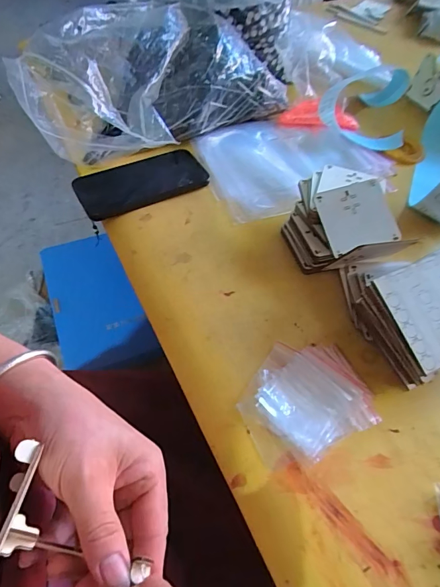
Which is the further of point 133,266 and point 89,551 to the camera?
point 133,266

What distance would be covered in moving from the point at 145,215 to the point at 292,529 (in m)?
0.356

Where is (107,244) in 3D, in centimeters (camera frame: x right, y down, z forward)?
(-24.3, -10.6, 83.9)

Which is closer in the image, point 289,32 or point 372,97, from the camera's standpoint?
point 289,32

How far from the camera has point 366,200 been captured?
40.8 centimetres

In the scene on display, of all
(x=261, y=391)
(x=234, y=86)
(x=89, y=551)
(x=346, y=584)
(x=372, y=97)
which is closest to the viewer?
(x=89, y=551)

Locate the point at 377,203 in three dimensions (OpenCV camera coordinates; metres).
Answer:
(0.165, -0.095, 0.407)

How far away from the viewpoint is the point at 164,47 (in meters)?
0.468

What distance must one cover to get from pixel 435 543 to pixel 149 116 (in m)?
0.522

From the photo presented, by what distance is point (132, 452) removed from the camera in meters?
0.260

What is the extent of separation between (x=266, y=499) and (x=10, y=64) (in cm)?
56.1

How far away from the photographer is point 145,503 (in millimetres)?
254

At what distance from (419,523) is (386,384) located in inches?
4.31

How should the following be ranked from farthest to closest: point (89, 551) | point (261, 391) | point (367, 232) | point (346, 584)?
point (367, 232) > point (261, 391) > point (346, 584) > point (89, 551)

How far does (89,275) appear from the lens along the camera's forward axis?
2.722 feet

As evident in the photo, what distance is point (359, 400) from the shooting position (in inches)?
13.34

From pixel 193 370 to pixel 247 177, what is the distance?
0.296m

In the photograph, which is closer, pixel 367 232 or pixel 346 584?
pixel 346 584

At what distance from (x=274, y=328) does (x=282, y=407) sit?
0.083 meters

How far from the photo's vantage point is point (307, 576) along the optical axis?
271mm

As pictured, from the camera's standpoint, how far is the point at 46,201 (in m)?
1.591

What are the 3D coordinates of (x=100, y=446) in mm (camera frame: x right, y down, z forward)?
(-76, 98, 248)

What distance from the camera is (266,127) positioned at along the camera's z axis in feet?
1.937
